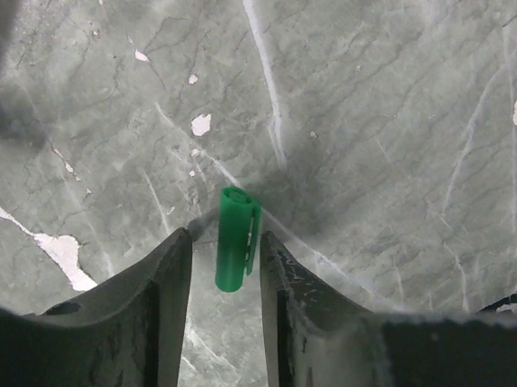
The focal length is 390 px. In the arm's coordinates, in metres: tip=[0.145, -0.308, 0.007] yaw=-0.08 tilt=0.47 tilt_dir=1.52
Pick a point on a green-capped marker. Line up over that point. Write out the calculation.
Green-capped marker: at (238, 206)
Spot straight below the gripper: (226, 236)
Error right in the picture ≈ 0.005 m
Error up in the picture ≈ 0.015 m
Picture right, in the arm's axes = (cos(yaw), sin(yaw)) = (cos(-0.08), sin(-0.08)) = (0.997, -0.080)
Picture up, in the arm's axes = (-sin(yaw), cos(yaw)) = (0.080, 0.997)
Move = error right × picture right + error up × picture up = 0.005 × (0.997, -0.080) + 0.015 × (0.080, 0.997) = (0.006, 0.015) m
New position = tip + move = (0.145, -0.308) + (0.006, 0.015) = (0.151, -0.293) m
Distance to move = √(0.006² + 0.015²) = 0.016 m
Lined up before the move (within 0.02 m)? 0.016 < 0.02, so yes
